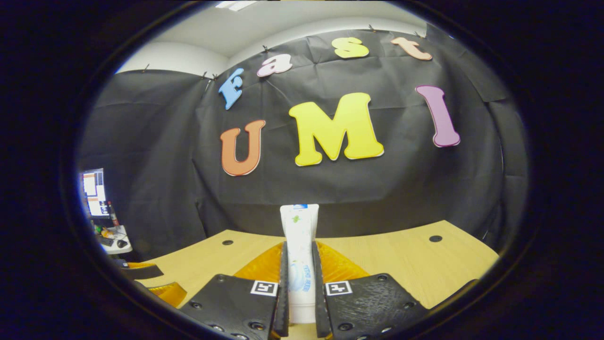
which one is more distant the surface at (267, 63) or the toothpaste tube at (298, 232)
surface at (267, 63)
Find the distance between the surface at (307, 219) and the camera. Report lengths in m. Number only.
0.15
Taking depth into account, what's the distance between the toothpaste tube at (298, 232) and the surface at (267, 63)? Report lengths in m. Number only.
1.09
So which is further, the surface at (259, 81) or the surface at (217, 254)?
surface at (259, 81)
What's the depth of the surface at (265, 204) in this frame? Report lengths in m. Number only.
0.59
